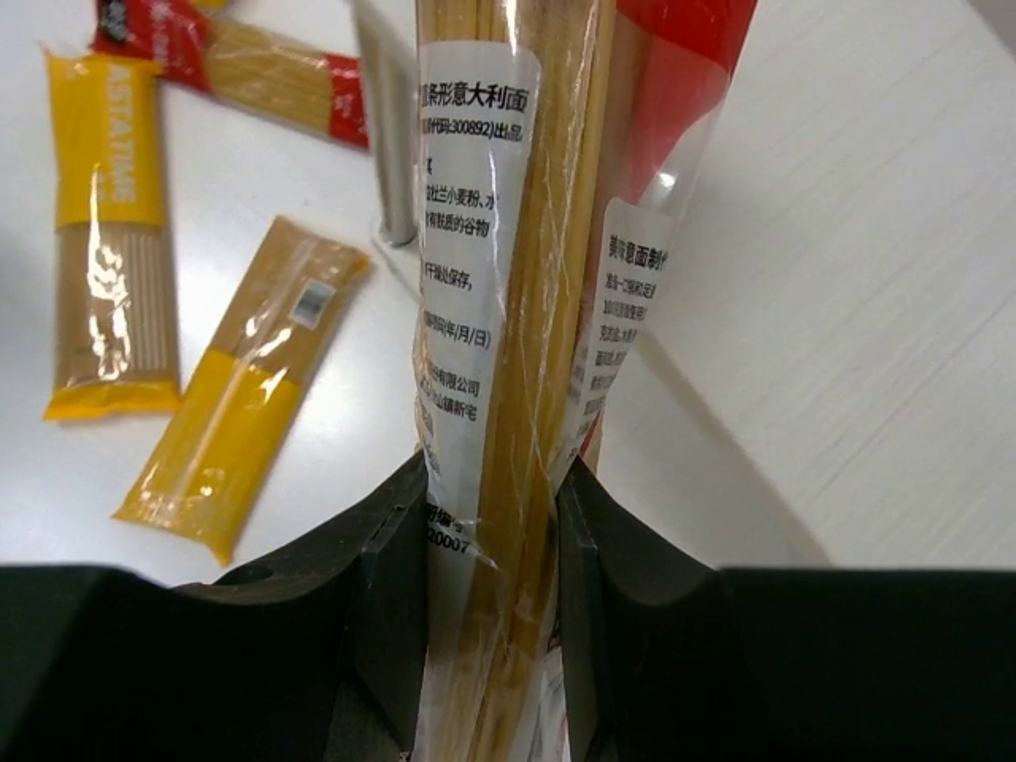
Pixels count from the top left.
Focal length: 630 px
### Work out how far the white label at column 637, row 234 is from the camera's viewpoint. Report lengths in centimetres. Just the number.
11.0

### How far is the yellow packet at column 196, row 491 from me, looking through this camera? Report lengths in centimetres. Just the number.
48.3

### Not the length, the width: how wide is the yellow packet at column 196, row 491? Report lengths in centimetres. Just the number.
8.3

### longest dimension the yellow packet at column 196, row 491
Report lengths in centimetres. Just the number.
26.0

### Judging from the image, how far is the white label at column 637, row 234 from the yellow packet at column 196, row 491? Report lengths in centimetres. Just the number.
47.7

